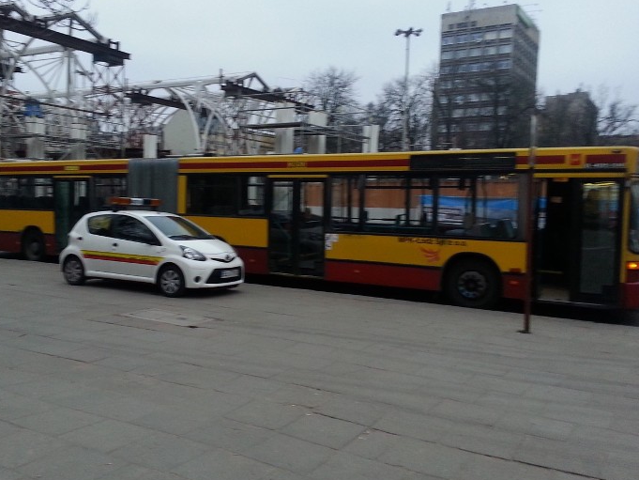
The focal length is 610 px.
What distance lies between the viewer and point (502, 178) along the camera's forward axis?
1159cm

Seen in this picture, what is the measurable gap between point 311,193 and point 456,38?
118 feet

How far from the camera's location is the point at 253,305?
1115cm

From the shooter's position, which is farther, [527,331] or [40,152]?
[40,152]

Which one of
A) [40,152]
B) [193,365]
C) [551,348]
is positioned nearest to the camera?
[193,365]

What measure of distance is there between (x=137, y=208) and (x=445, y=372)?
358 inches

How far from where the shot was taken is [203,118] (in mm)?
31204

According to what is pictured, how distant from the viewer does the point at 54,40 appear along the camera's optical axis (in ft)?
79.1

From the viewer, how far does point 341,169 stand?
43.4 feet

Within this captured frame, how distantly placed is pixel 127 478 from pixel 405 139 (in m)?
32.3

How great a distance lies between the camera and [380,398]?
20.1 ft

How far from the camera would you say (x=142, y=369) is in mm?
6823

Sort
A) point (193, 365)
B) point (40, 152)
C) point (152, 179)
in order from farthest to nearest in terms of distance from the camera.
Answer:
point (40, 152) → point (152, 179) → point (193, 365)

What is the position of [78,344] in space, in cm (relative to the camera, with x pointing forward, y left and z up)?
(785, 315, -136)

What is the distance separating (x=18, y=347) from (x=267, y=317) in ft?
12.8

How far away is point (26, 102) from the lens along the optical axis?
28446 millimetres

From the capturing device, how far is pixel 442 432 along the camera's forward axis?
17.4 ft

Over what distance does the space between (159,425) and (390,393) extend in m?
2.40

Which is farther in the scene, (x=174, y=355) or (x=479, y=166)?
(x=479, y=166)

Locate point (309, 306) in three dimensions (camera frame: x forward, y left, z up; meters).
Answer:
(11.33, 0.19, -1.23)

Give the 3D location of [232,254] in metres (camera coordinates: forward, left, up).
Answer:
(12.38, 1.78, -0.29)

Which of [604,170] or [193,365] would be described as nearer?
[193,365]

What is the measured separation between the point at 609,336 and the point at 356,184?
5.66 metres
